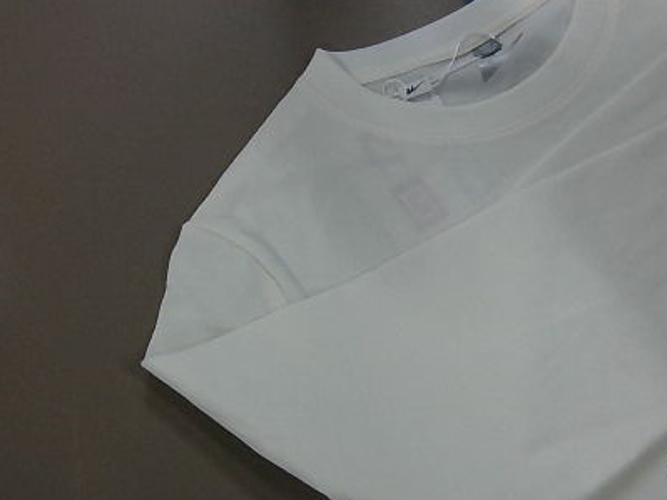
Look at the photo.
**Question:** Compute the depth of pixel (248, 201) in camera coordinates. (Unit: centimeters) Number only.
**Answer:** 42.2

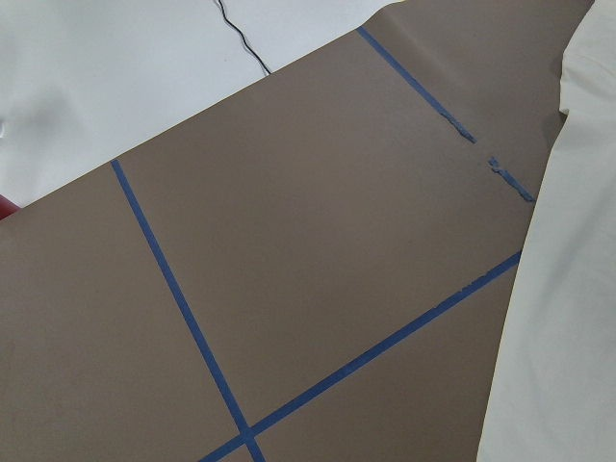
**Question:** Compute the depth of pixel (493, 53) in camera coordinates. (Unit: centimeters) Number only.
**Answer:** 61.4

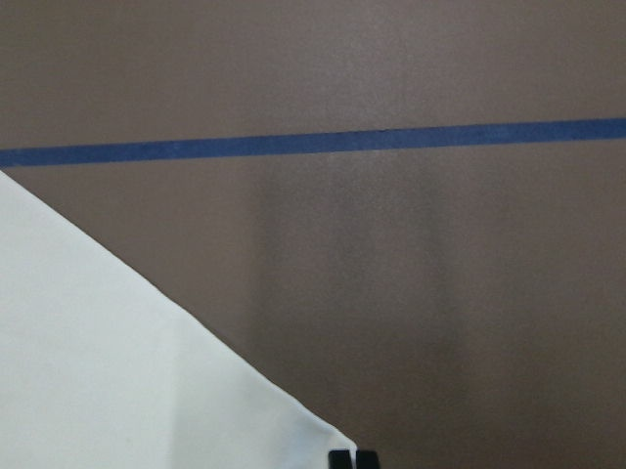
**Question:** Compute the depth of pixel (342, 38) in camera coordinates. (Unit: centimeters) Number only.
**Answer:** 22.4

